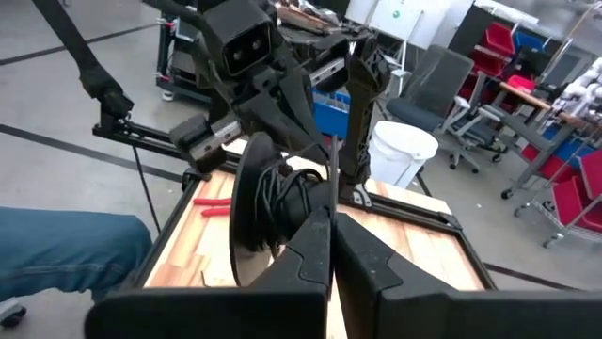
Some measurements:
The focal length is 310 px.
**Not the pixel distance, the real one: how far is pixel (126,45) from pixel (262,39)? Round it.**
371 cm

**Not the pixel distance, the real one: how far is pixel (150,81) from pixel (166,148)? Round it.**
236 cm

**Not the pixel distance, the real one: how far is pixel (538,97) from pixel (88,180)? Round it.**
445 cm

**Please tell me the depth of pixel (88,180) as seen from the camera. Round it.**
160 cm

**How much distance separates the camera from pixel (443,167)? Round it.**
342 cm

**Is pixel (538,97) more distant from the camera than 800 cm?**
nope

